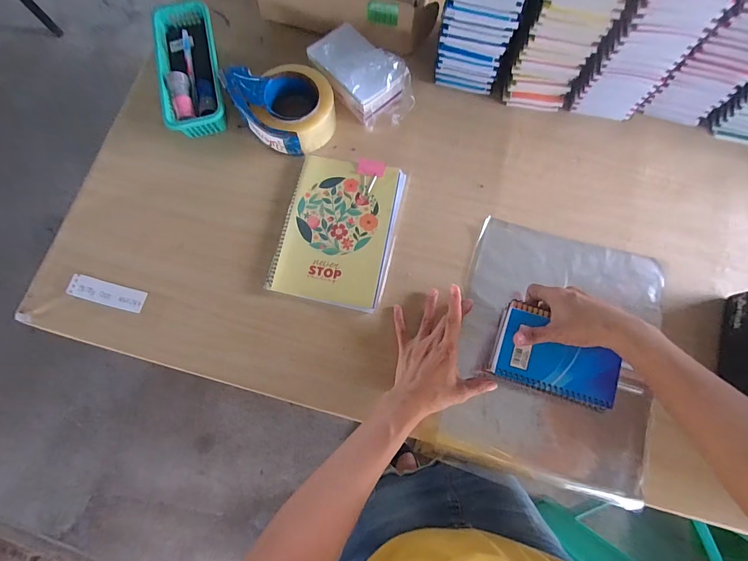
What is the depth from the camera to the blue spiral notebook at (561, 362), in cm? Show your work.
Edges: (497, 335), (619, 374)
Real size across the line of sight ≈ 15.5 cm
Size in pixels = sqrt((619 - 497)^2 + (374 - 335)^2) = 128 px
Focal length ≈ 360 px
Distance from the camera = focal length * real size / size in pixels = 360 * 15.5 / 128 = 43.6 cm
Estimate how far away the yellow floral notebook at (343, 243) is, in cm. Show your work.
Edges: (353, 162), (322, 302)
Real size across the line of sight ≈ 21.3 cm
Size in pixels = sqrt((353 - 322)^2 + (302 - 162)^2) = 143 px
Distance from the camera = focal length * real size / size in pixels = 360 * 21.3 / 143 = 53.6 cm
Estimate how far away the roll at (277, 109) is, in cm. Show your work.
Edges: (223, 86), (331, 87)
Real size across the line of sight ≈ 16.8 cm
Size in pixels = sqrt((331 - 223)^2 + (87 - 86)^2) = 108 px
Distance from the camera = focal length * real size / size in pixels = 360 * 16.8 / 108 = 56.0 cm
